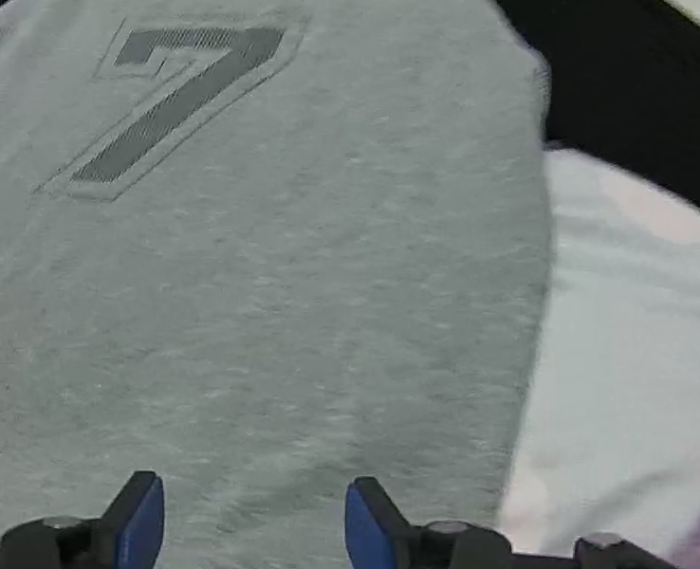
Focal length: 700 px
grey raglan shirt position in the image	[193, 274]
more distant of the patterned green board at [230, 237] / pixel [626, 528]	Not in frame.
